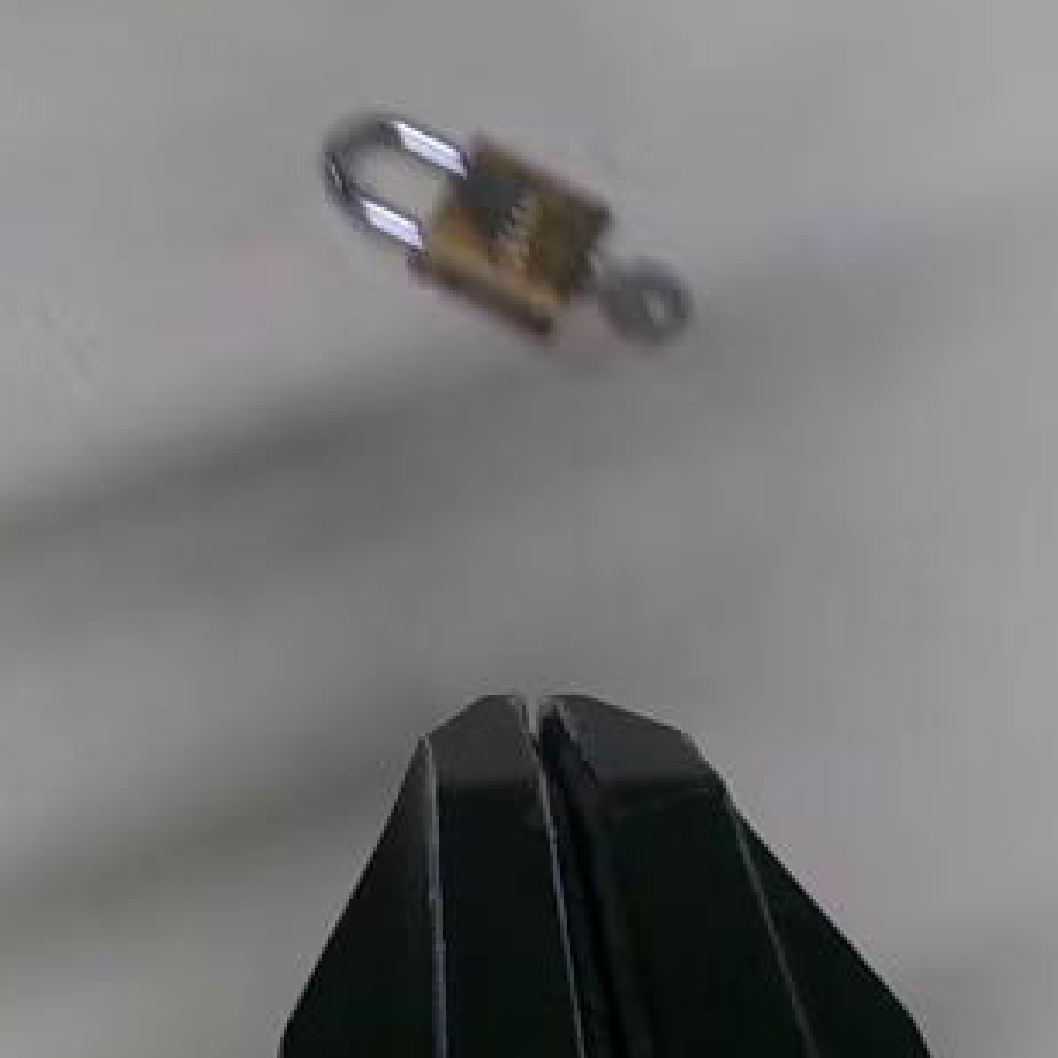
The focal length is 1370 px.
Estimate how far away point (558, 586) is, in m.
0.180
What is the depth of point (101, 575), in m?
0.168
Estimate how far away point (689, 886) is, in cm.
6.9
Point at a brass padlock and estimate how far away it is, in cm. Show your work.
Location: (513, 229)
Edge pixels: (328, 142), (681, 325)
Span in pixels = √((681 - 328)² + (325 - 142)²) = 398 px
Physical span ≈ 5.9 cm
Distance from the camera = focal length × physical span / span in pixels = 1370 × 5.9 / 398 = 20.3 cm
